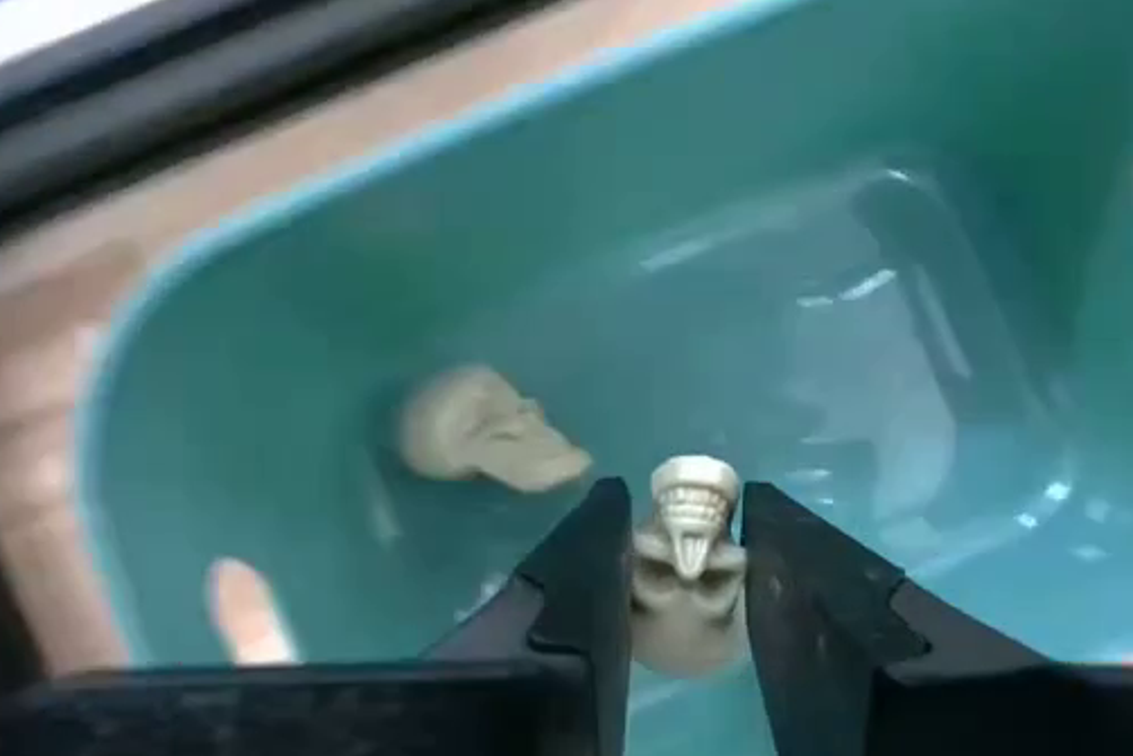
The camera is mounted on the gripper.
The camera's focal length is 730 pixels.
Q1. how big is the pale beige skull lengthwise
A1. about 1.2 inches

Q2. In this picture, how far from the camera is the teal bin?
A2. about 4.2 inches

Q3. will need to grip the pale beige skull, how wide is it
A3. about 0.7 inches

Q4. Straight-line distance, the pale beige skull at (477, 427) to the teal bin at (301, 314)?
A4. about 1.4 inches

